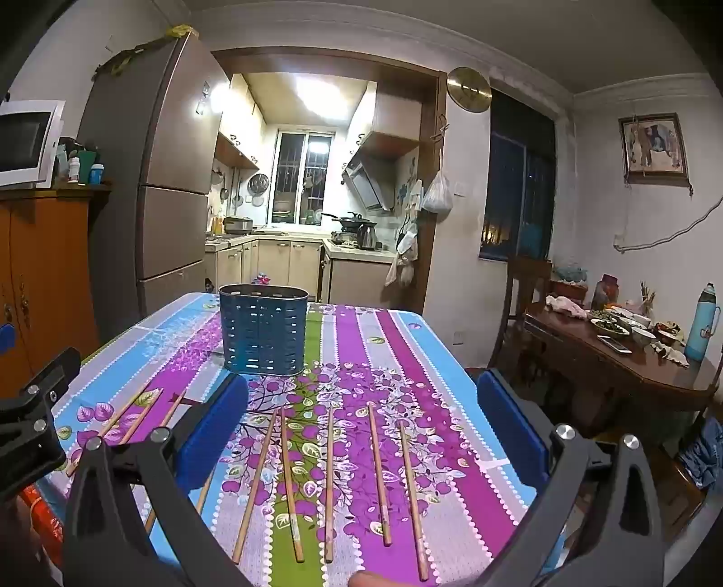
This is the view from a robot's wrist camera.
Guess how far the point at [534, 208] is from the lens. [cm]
About 185.1 cm.
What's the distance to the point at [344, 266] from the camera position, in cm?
187.2 cm or so.
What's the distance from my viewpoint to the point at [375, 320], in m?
Looks like 0.785 m.
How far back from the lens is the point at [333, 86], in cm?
Roughly 205.7 cm from the viewpoint.
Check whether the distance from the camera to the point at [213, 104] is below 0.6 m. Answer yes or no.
No
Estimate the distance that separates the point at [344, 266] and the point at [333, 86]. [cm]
Approximately 180.8 cm.
